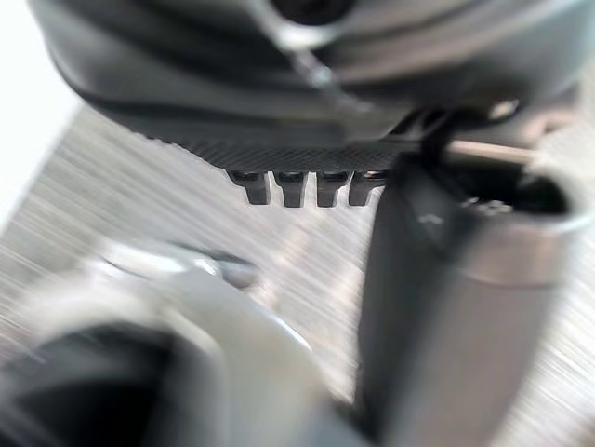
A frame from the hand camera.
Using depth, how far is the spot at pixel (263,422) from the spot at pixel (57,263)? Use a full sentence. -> Taking depth into account, the spot at pixel (263,422) and the spot at pixel (57,263) are 0.683 m apart.
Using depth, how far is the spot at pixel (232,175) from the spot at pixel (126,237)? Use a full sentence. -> Taking depth into account, the spot at pixel (232,175) and the spot at pixel (126,237) are 0.596 m apart.
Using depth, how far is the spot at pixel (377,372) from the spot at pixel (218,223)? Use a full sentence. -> Taking depth into account, the spot at pixel (377,372) and the spot at pixel (218,223) are 0.598 m apart.
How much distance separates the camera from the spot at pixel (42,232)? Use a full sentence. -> Looking through the camera, the spot at pixel (42,232) is about 0.548 m away.
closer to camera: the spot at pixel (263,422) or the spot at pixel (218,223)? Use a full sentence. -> Checking the spot at pixel (263,422) against the spot at pixel (218,223), the one with less depth is the spot at pixel (263,422).
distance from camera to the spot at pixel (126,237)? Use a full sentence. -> The photo places the spot at pixel (126,237) at a depth of 0.582 m.
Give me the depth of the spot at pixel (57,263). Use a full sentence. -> Measured from the camera, the spot at pixel (57,263) is 0.560 m away.
